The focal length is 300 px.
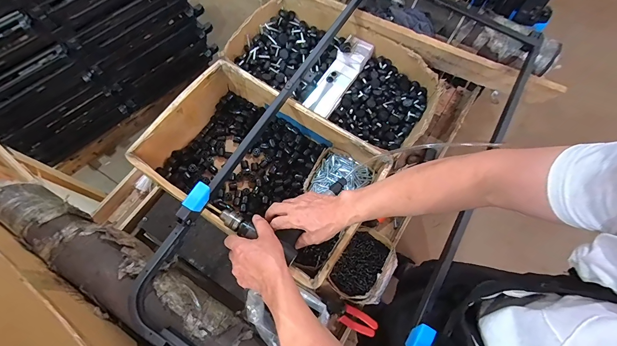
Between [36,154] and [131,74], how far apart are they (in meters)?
0.549

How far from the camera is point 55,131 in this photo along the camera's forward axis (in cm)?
135.7

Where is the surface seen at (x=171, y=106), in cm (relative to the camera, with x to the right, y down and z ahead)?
(-33.0, -16.0, 71.4)

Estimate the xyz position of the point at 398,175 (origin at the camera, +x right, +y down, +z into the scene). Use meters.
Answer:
(0.157, 0.004, 0.516)

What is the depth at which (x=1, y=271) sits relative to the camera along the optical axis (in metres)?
0.463

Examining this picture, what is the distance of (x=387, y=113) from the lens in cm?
87.2

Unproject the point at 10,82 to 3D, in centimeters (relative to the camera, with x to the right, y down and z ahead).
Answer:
(-107.6, -32.8, 107.5)

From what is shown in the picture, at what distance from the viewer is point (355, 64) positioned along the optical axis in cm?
89.3

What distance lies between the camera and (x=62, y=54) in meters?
1.075

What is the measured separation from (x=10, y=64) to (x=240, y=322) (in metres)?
1.229

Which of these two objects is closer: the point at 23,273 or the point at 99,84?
the point at 23,273

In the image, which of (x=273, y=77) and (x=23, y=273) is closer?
(x=23, y=273)

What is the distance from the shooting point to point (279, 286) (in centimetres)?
46.9

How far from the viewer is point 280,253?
521mm

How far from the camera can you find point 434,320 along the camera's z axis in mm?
606

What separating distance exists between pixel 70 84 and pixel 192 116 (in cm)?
75.4

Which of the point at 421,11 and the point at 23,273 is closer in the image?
the point at 23,273

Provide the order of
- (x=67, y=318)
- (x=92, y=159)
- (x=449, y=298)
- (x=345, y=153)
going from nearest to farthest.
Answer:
(x=67, y=318) → (x=449, y=298) → (x=345, y=153) → (x=92, y=159)

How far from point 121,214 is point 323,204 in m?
0.627

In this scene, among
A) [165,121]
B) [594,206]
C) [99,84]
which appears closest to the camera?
[594,206]

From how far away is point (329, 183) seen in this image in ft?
2.576

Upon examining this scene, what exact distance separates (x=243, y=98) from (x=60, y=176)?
2.590 feet

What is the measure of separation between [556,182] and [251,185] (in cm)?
67.7
